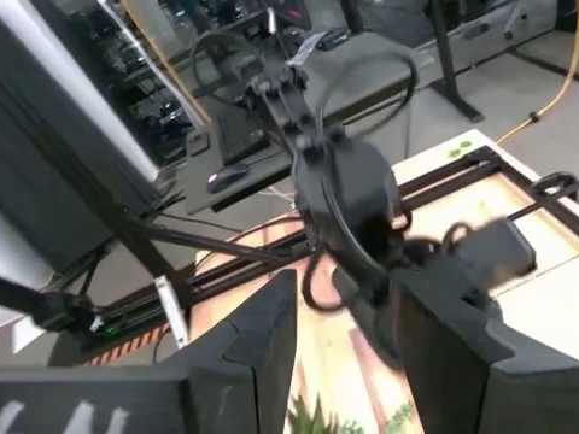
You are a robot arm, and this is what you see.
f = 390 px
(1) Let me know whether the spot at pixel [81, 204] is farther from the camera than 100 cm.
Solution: Yes.
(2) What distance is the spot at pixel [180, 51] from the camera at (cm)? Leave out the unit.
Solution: 360.4
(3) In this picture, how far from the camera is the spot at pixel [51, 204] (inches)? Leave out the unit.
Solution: 117.7
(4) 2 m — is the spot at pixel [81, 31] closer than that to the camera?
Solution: No.
